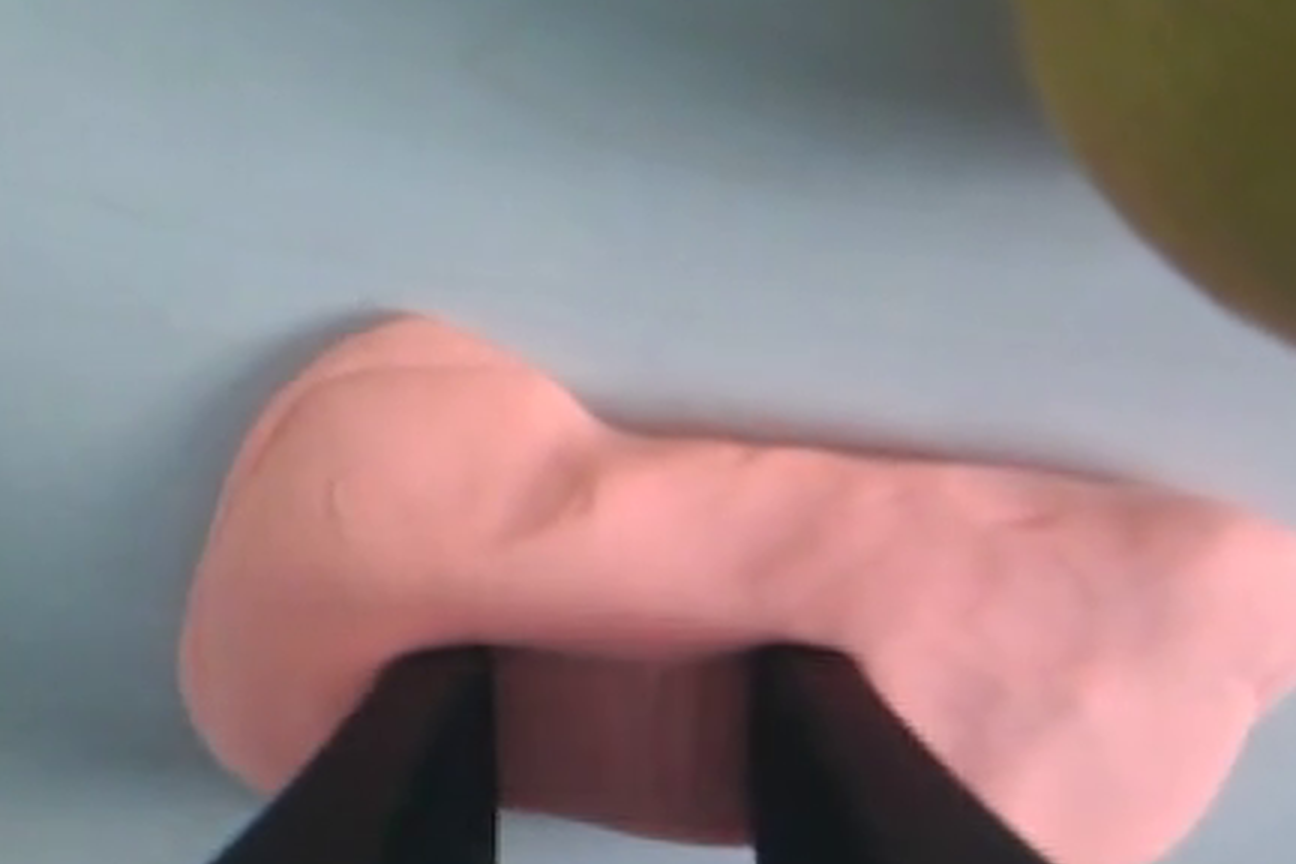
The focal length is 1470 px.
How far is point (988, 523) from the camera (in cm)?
10.9
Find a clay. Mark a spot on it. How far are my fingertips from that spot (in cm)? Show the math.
Where the fingertips would meet: pixel (632, 739), depth ≈ 12.0 cm
Clay: pixel (1081, 637), depth ≈ 11.0 cm
Ahead = object depth − fingertip depth = 11.0 − 12.0 = -1.0 cm
Right of the fingertips ≈ 3.3 cm
Down from the fingertips ≈ -1.1 cm
Straight-line distance = √(ahead² + right² + down²) = √((-1.0)² + 3.3² + (-1.1)²) = 3.6 cm
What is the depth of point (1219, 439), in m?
0.113
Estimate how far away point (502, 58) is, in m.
0.105
